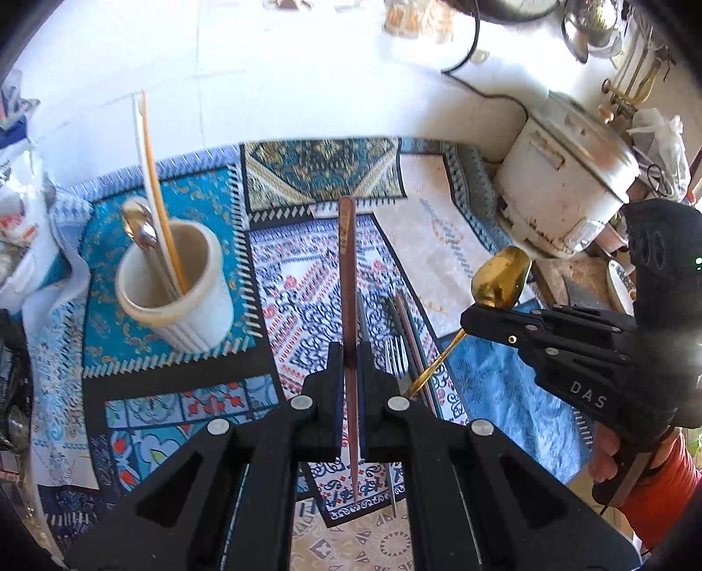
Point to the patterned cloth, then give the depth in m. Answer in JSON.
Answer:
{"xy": [441, 230], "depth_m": 0.383}

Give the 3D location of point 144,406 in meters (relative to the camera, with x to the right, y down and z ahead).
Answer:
(-0.199, 0.118, 0.181)

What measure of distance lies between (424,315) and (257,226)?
0.759 feet

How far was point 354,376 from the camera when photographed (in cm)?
12.3

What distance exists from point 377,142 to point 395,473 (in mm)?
430

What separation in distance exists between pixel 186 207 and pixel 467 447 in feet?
1.287

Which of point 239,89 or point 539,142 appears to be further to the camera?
point 539,142

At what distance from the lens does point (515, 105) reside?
0.369 m

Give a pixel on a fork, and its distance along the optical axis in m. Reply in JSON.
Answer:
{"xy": [397, 358], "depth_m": 0.267}

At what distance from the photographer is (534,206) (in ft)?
1.239

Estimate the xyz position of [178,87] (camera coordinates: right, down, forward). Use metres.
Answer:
(-0.203, -0.230, 0.202)

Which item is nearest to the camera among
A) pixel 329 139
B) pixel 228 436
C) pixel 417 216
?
pixel 228 436

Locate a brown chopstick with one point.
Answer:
(347, 272)

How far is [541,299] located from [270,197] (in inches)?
17.61

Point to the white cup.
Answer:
(176, 299)

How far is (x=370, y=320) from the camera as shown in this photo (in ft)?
0.936

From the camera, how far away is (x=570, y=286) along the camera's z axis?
0.372 metres

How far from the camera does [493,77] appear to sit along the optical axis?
0.308 meters

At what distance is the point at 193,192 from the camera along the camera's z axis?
1.024ft

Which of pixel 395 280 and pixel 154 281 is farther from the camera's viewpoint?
pixel 395 280

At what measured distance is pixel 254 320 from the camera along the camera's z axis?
0.844 ft
